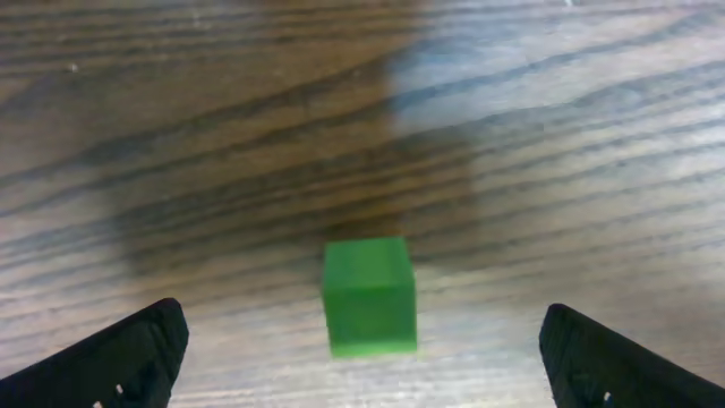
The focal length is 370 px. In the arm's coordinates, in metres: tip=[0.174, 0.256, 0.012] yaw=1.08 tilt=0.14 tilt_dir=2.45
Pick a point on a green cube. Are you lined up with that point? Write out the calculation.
Green cube: at (368, 282)
Going straight down, the gripper lands at: (361, 316)
Error right in the picture: about 0.002 m
Error up in the picture: about 0.009 m
Picture right, in the arm's axes = (cos(yaw), sin(yaw)) = (cos(1.08), sin(1.08)) = (0.471, 0.882)
Picture up, in the arm's axes = (-sin(yaw), cos(yaw)) = (-0.882, 0.471)
Move = error right * picture right + error up * picture up = 0.002 * (0.471, 0.882) + 0.009 * (-0.882, 0.471) = (-0.007, 0.006) m
Goal = tip + move = (0.174, 0.256) + (-0.007, 0.006) = (0.167, 0.262) m
Length of the move = sqrt((-0.007)^2 + 0.006^2) = 0.009 m
Lined up (within 0.02 m)? 0.009 < 0.02, so yes
